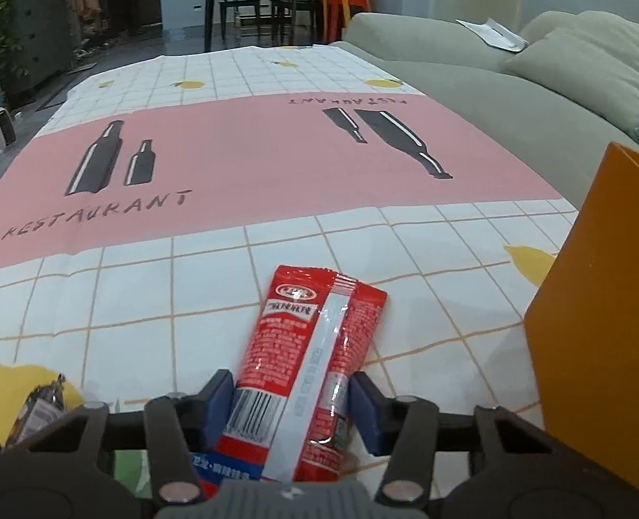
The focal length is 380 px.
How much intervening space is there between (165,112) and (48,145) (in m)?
0.156

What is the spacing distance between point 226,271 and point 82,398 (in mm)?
106

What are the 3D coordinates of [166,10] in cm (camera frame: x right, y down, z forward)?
(-170.5, -297.6, 352.2)

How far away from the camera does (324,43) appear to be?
2496 mm

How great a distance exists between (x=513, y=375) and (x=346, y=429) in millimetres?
99

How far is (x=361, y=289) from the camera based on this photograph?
0.175 metres

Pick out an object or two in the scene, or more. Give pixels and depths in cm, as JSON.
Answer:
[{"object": "grey-green sofa", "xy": [476, 81], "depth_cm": 65.1}, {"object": "orange cardboard box", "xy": [613, 334], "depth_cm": 11.3}]

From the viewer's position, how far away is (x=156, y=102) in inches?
17.69

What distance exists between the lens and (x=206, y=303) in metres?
0.194

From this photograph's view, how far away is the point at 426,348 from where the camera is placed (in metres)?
0.180

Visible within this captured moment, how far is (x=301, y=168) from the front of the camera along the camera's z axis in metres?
0.310

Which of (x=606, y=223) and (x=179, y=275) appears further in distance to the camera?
(x=179, y=275)

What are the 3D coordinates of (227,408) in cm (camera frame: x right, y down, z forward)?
(-3.1, 5.0, 11.9)

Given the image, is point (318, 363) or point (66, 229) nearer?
point (318, 363)

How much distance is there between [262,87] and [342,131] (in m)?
0.197

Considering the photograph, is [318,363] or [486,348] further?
[486,348]

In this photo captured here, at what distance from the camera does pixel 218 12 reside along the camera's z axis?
3.142 meters

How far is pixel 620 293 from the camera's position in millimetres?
113
